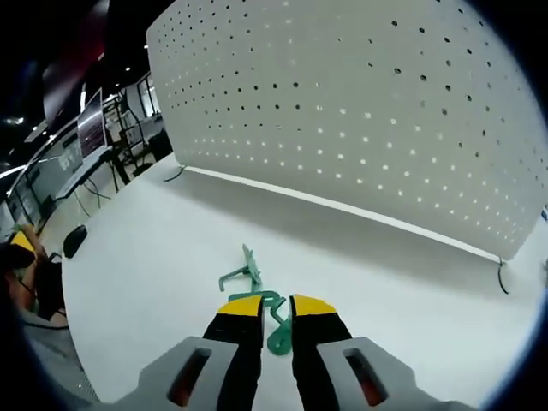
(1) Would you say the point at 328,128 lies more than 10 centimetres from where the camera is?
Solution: Yes
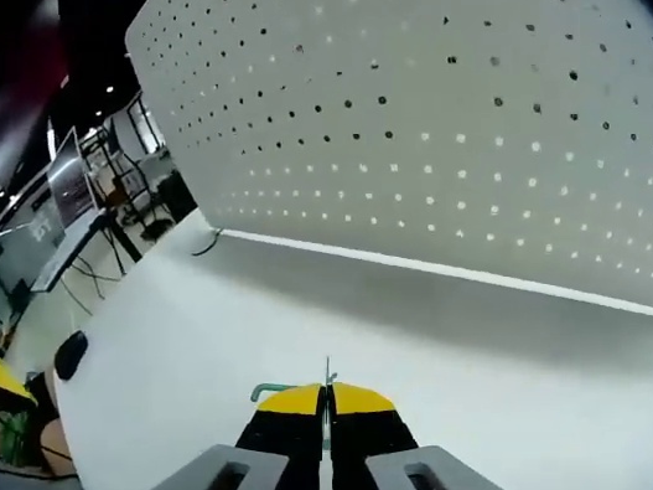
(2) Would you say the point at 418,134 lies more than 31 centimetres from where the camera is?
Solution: No
